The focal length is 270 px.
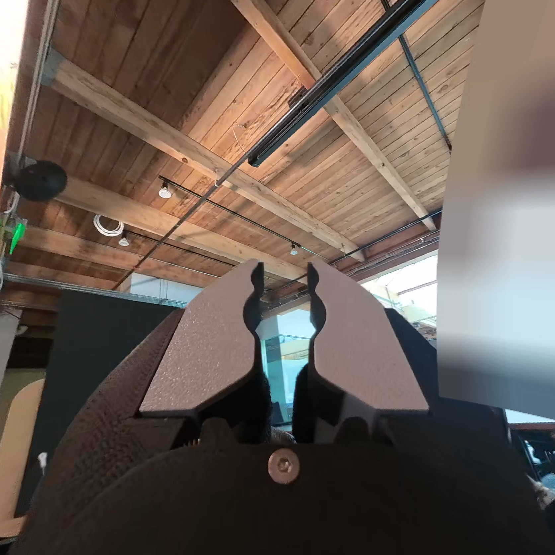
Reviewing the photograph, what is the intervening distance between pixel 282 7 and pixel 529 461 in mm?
3676

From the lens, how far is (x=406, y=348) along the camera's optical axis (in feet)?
0.25

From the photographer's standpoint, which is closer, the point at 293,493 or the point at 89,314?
the point at 293,493

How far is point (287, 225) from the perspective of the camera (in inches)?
164.05

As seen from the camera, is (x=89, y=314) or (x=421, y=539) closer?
(x=421, y=539)

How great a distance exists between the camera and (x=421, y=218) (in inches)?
140.41

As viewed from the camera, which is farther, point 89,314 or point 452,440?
point 89,314

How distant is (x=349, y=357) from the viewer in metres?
0.07

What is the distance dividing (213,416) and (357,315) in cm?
5.3

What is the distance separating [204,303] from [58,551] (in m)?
0.07

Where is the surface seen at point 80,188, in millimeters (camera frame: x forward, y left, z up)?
(3014, 2124, 957)

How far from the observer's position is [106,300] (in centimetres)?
72.1

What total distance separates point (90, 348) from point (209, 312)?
67.5 cm

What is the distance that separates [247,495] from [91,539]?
2.4 centimetres

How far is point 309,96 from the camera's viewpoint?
6.510 feet

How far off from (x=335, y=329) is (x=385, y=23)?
225.3 cm

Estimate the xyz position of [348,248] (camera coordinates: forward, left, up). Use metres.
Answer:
(4.550, -1.241, 0.487)

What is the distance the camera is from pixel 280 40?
1799mm

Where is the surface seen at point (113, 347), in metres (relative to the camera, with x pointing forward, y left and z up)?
(0.649, 0.388, -0.170)

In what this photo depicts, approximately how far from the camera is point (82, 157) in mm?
2807

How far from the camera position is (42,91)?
2248 mm
